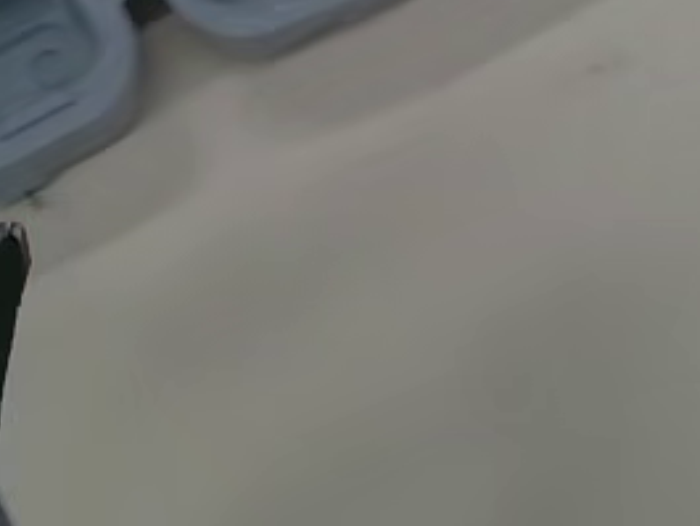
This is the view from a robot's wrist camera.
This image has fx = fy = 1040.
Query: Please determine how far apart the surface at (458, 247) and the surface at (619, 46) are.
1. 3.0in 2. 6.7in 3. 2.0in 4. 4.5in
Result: 3
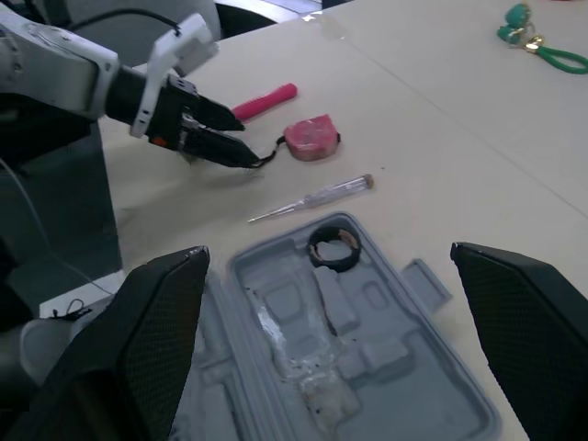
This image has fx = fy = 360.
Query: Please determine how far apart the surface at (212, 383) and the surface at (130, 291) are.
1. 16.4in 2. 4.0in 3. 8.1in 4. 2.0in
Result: 3
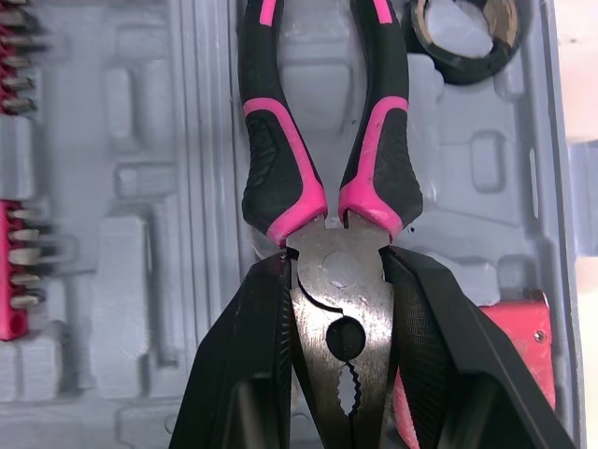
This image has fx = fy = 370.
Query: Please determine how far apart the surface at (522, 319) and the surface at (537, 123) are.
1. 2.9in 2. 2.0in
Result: 1
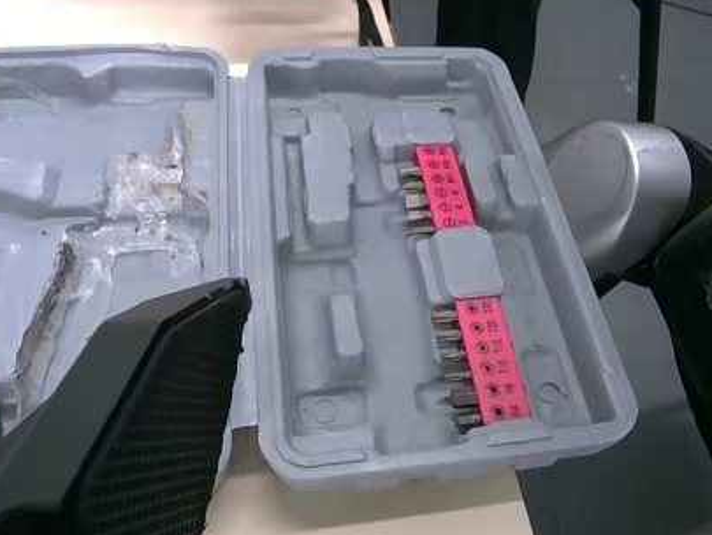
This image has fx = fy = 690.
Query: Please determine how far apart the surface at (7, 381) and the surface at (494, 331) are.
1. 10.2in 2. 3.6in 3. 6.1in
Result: 3
